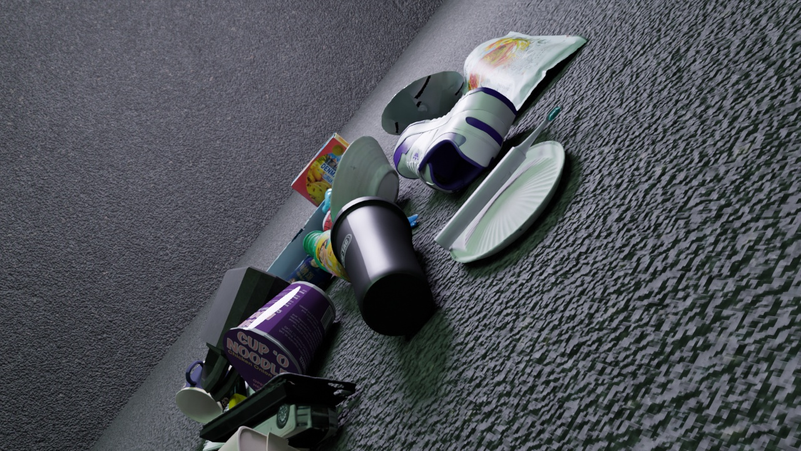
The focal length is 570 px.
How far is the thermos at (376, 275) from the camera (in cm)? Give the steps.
Edge pixels: (358, 197), (405, 336)
Real size across the view ≈ 16.8 cm
Size in pixels = √((405 - 358)² + (336 - 197)²) = 147 px
Distance = focal length · real size / size in pixels = 570 · 16.8 / 147 = 65.1 cm
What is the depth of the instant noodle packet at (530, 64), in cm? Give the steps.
Edge pixels: (468, 89), (586, 40)
Real size across the view ≈ 19.3 cm
Size in pixels = √((586 - 468)² + (89 - 40)²) = 128 px
Distance = focal length · real size / size in pixels = 570 · 19.3 / 128 = 85.9 cm
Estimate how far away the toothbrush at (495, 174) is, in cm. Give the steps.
Edge pixels: (557, 106), (440, 246)
Real size across the view ≈ 18.9 cm
Size in pixels = √((557 - 440)² + (246 - 106)²) = 182 px
Distance = focal length · real size / size in pixels = 570 · 18.9 / 182 = 59.2 cm
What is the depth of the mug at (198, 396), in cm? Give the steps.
Edge pixels: (188, 366), (210, 420)
Real size across the view ≈ 10.2 cm
Size in pixels = √((210 - 188)² + (420 - 366)²) = 58 px
Distance = focal length · real size / size in pixels = 570 · 10.2 / 58 = 100.2 cm
